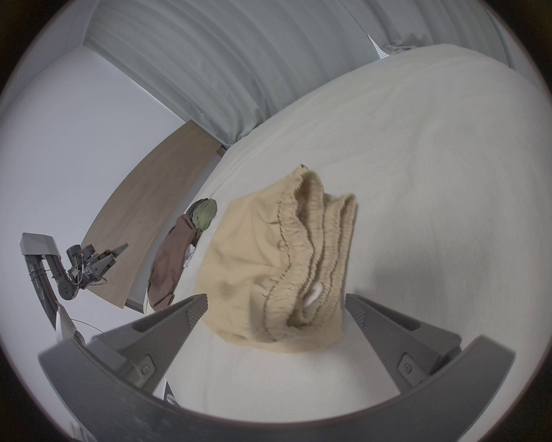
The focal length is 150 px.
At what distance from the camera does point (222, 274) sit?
205 millimetres

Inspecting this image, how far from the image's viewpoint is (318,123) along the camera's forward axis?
357 millimetres

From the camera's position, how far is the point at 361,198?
158 mm

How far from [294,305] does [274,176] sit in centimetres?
28.7

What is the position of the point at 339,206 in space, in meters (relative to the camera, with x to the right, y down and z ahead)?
(0.064, -0.015, 0.140)

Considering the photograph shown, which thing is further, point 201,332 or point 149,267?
point 149,267

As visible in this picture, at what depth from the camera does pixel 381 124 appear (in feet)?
0.646

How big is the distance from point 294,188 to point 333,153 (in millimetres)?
156

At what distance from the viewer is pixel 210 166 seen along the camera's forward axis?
1.207 m

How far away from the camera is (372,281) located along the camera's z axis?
10.9cm

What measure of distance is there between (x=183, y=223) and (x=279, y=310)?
558 millimetres

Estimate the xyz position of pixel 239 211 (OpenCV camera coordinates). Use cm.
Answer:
(-7.1, -1.9, 28.8)

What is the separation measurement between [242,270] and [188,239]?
354 mm

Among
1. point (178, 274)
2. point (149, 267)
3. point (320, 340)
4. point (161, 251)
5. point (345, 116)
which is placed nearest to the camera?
point (320, 340)

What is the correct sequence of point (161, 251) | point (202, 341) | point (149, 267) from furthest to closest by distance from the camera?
point (149, 267) → point (161, 251) → point (202, 341)

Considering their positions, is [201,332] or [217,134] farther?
[217,134]

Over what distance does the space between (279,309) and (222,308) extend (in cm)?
7.8

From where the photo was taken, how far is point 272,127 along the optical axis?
0.694 meters

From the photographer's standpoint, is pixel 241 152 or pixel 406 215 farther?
pixel 241 152

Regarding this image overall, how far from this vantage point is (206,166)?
1.175m

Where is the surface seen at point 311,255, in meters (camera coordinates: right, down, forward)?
(0.032, 0.030, 0.130)

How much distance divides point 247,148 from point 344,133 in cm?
61.3

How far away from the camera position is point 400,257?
0.101 m
